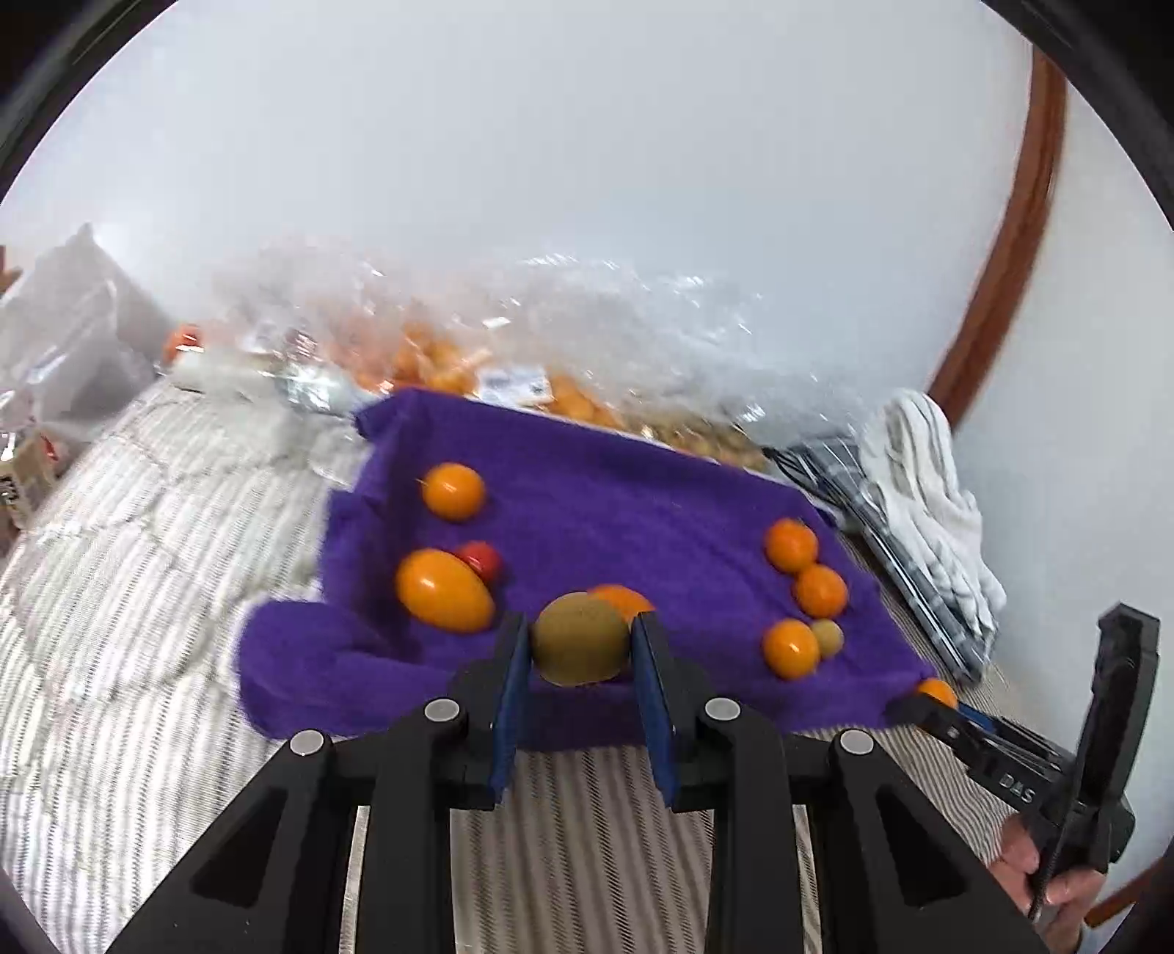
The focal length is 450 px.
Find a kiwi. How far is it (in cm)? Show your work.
Location: (580, 641)
Edges: (580, 592), (580, 685)
Size in the image = 685 - 592 = 93 px
True size ≈ 2.5 cm
Distance from the camera = focal length · true size / size in the image = 450 · 2.5 / 93 = 12.1 cm
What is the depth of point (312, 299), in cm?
27.3
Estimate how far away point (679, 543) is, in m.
0.300
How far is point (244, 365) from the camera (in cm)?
24.5
